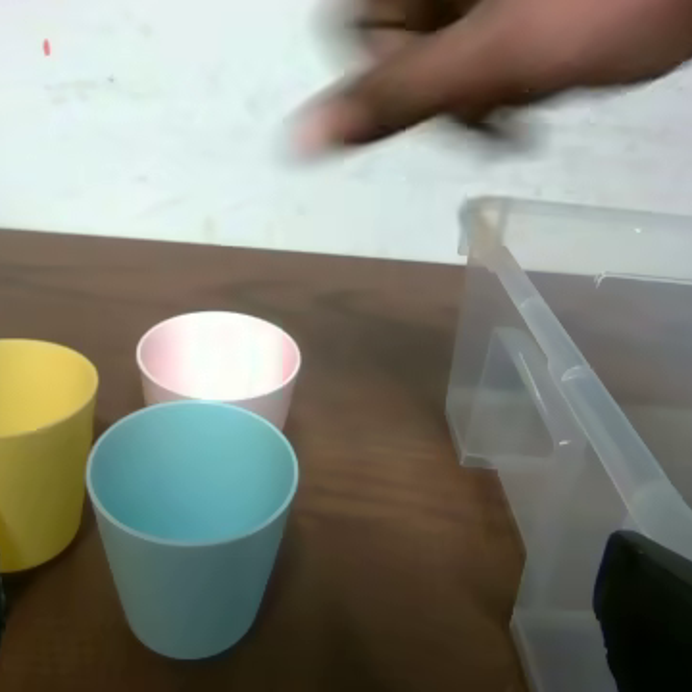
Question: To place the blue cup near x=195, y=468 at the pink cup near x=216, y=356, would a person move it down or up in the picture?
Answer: Up

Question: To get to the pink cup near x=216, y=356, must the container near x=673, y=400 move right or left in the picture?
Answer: Left

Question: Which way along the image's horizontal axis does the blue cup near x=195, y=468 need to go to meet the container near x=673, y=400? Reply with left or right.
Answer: Right

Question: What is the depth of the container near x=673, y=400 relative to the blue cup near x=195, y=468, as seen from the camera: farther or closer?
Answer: Farther

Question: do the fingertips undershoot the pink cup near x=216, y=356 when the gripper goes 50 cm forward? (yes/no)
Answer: No

